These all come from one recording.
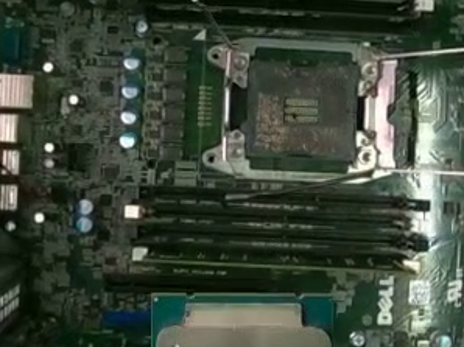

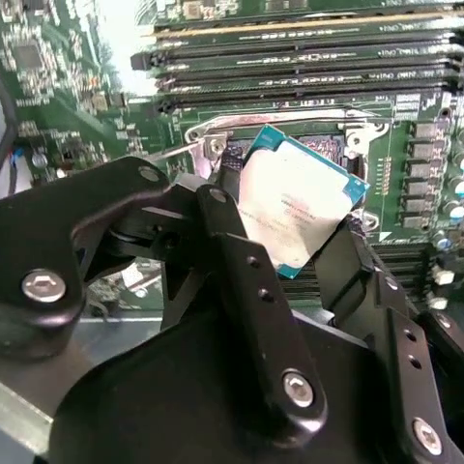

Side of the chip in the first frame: right.
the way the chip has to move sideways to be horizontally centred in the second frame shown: right.
